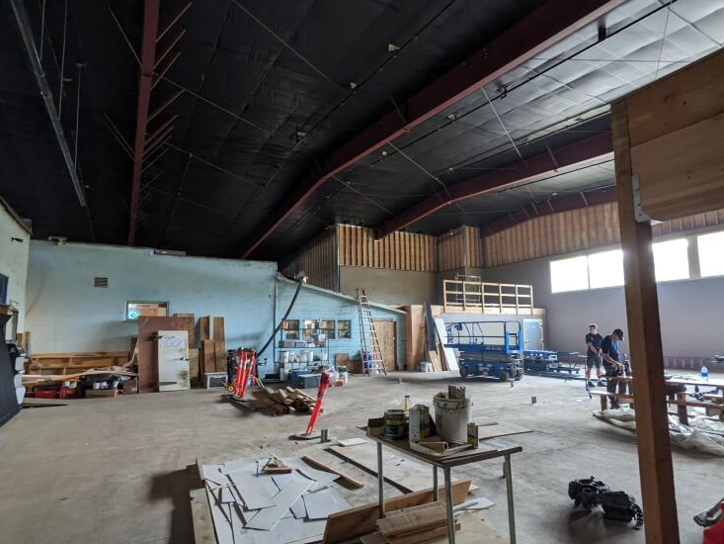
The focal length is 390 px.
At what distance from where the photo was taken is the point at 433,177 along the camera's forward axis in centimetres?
1209

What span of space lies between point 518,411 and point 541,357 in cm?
584

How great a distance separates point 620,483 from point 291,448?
11.5 ft

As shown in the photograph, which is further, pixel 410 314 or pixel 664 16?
pixel 410 314

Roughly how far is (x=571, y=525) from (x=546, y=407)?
15.8 feet

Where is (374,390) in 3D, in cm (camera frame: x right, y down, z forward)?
(32, 295, 951)

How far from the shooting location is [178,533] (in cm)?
272

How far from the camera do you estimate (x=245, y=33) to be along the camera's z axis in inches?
226

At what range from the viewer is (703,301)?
12414 mm

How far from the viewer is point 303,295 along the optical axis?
1308 centimetres

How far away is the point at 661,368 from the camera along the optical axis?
179 cm

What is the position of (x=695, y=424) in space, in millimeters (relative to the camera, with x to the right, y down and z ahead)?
(4793, 2197, 5458)

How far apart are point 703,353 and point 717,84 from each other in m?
14.7

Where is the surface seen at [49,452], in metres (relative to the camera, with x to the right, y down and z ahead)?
(-3.80, 2.20, 4.62)

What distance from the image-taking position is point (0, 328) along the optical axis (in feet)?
21.4

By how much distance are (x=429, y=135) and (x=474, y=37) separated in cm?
314

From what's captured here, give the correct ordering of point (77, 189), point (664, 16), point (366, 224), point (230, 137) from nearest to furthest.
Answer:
point (664, 16) → point (77, 189) → point (230, 137) → point (366, 224)

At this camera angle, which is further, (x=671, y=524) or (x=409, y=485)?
(x=409, y=485)

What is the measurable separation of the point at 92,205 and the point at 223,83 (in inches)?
301

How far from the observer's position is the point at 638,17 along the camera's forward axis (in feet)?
19.5

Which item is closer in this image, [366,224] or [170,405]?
[170,405]

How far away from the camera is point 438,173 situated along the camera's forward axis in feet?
38.5

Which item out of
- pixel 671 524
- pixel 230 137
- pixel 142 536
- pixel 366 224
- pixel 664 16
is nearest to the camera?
pixel 671 524
